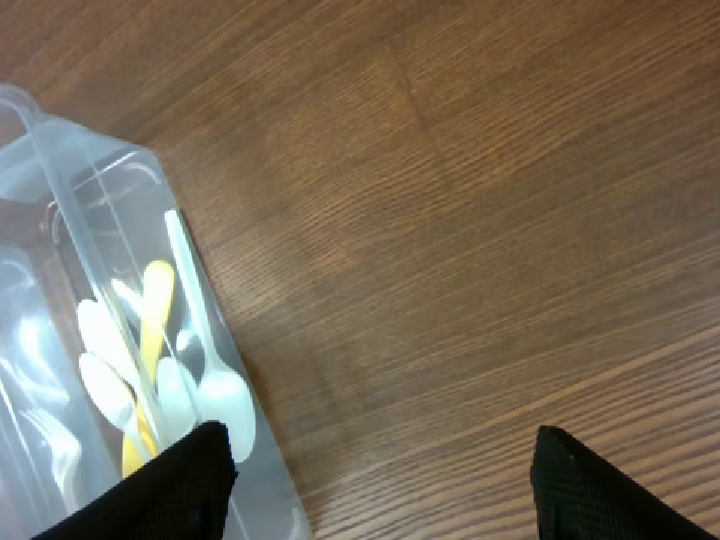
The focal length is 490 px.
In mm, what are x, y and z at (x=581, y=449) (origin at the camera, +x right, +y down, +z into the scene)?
(37, 30, 79)

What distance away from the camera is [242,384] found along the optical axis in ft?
1.017

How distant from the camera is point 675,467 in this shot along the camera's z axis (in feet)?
0.822

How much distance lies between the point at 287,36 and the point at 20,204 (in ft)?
0.717

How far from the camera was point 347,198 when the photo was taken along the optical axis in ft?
0.969

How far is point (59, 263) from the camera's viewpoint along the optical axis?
1.184 feet

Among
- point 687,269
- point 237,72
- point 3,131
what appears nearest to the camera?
point 687,269

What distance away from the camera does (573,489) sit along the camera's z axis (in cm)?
7.4

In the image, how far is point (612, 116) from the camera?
250 millimetres

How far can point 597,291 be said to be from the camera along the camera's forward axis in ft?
0.844

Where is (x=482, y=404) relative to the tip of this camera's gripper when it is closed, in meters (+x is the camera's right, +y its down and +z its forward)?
(0.067, 0.043, 0.184)

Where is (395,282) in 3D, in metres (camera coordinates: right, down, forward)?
(0.021, 0.008, 0.290)

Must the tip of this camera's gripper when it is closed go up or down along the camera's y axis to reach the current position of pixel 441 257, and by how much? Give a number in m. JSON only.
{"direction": "up", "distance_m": 0.042}

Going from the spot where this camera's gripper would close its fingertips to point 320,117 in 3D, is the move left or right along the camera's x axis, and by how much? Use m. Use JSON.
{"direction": "left", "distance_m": 0.028}

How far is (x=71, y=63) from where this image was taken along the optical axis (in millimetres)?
349

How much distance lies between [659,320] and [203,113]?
11.77 inches

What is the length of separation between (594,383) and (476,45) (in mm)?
198

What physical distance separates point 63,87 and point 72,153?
0.075 m

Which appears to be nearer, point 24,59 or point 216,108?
point 216,108

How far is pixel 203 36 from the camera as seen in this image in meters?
0.317

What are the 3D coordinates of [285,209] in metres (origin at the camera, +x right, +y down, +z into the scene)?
(-0.046, -0.038, 0.308)

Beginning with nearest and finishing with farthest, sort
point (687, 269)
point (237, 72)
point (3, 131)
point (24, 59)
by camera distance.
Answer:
1. point (687, 269)
2. point (3, 131)
3. point (237, 72)
4. point (24, 59)

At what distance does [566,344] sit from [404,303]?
0.093 m

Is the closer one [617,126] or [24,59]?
[617,126]

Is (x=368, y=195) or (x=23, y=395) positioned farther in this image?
(x=23, y=395)

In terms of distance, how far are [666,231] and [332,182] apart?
0.614 feet

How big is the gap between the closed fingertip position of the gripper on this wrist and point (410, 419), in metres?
0.207
